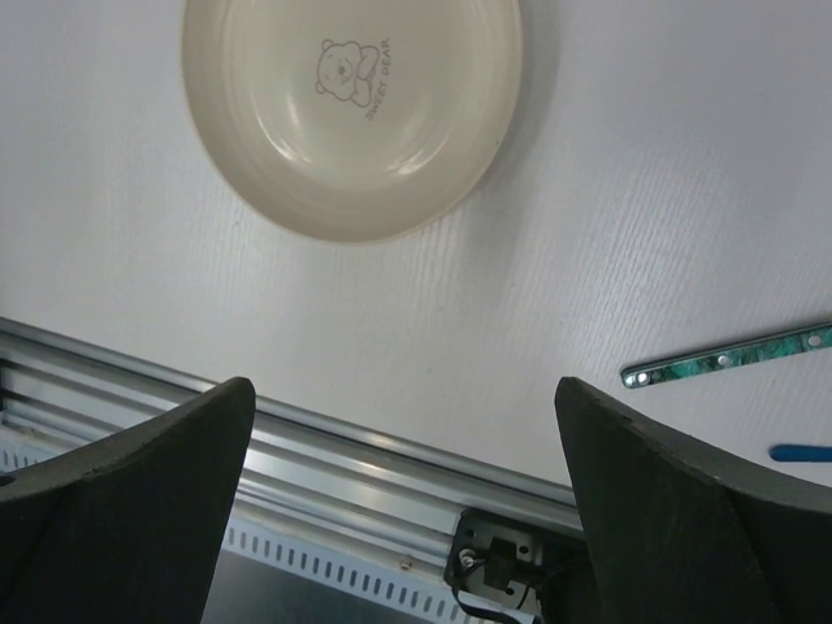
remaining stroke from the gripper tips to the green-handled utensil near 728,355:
0.092m
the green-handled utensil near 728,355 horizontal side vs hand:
right
